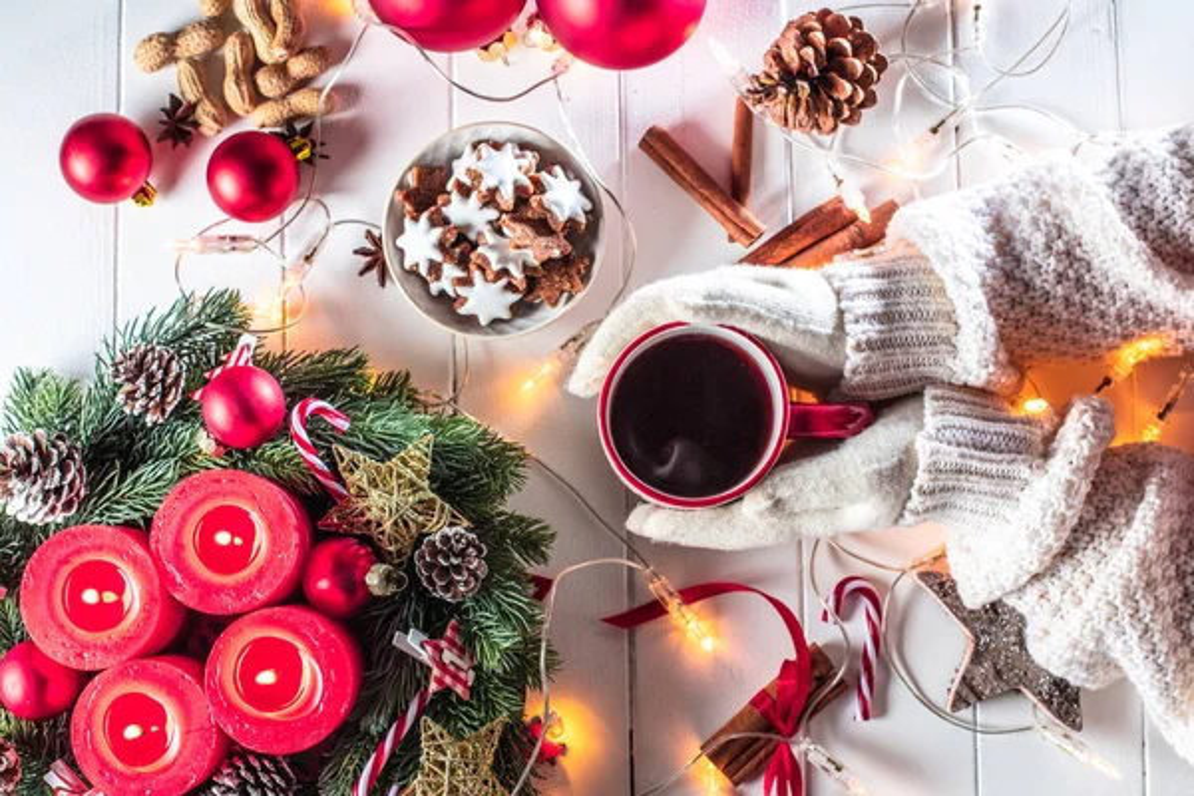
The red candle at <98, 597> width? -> ~69 millimetres
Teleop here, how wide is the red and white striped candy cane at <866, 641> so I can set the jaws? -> ~29 millimetres
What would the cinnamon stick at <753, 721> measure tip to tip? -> ~75 millimetres
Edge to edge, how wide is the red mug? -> ~77 millimetres
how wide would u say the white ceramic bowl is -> ~102 millimetres
